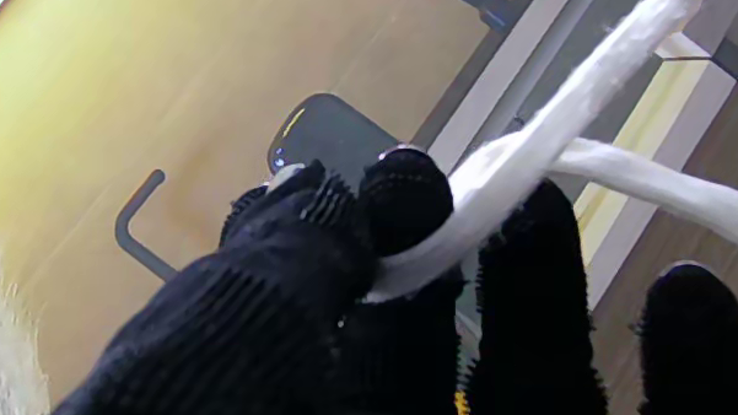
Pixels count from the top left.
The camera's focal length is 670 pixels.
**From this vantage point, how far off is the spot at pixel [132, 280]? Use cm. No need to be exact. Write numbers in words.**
fifty-five centimetres

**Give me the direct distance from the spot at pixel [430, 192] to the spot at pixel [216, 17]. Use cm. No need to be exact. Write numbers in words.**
fifty-one centimetres

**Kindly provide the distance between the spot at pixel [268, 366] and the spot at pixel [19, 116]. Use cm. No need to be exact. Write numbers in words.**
fifty-seven centimetres

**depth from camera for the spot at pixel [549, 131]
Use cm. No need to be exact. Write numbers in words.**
eleven centimetres

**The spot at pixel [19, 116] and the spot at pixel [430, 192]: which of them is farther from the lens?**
the spot at pixel [19, 116]

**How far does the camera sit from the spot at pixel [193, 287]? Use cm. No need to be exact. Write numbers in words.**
seven centimetres

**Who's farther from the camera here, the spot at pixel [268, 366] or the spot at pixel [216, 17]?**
the spot at pixel [216, 17]

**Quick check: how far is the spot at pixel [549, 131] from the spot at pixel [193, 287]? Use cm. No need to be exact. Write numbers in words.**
six centimetres

